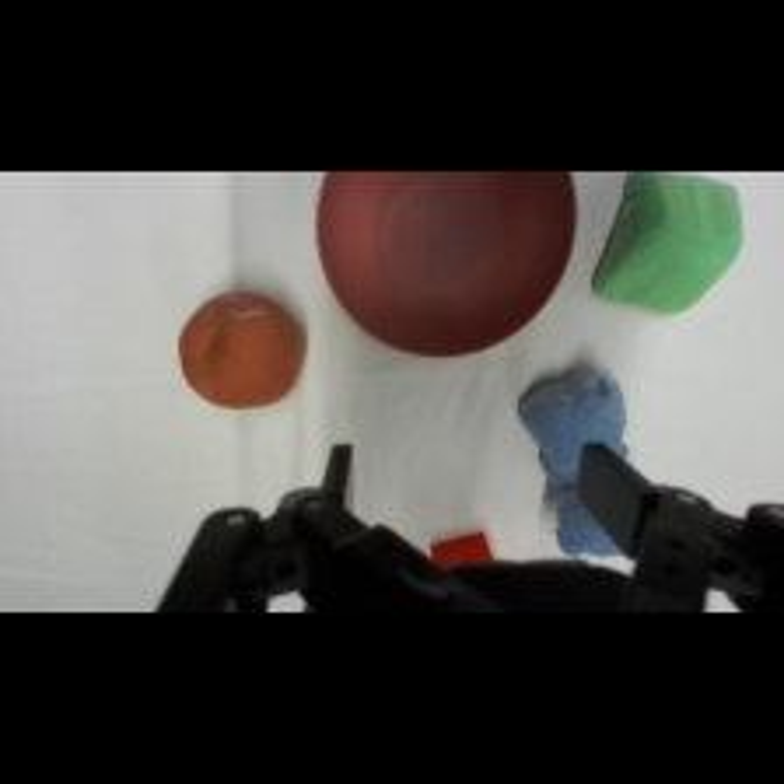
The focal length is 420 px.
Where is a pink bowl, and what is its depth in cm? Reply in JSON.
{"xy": [446, 257], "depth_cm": 34.5}
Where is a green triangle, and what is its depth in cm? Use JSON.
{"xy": [666, 239], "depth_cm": 29.3}
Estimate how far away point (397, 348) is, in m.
0.309
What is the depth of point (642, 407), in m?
0.381
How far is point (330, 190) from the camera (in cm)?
28.8
